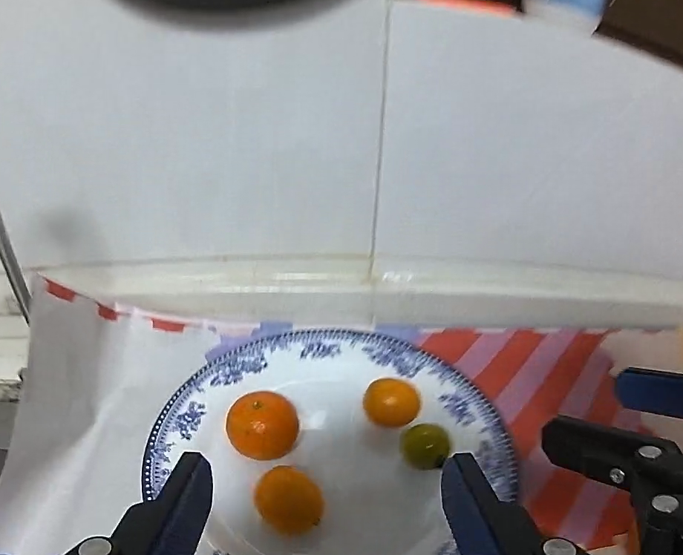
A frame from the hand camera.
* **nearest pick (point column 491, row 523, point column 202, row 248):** Point column 491, row 523
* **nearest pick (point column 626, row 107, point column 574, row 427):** Point column 574, row 427
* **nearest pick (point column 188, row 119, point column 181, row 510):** Point column 181, row 510
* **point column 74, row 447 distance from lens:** 24.9 cm
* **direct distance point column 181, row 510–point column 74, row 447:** 22.5 cm
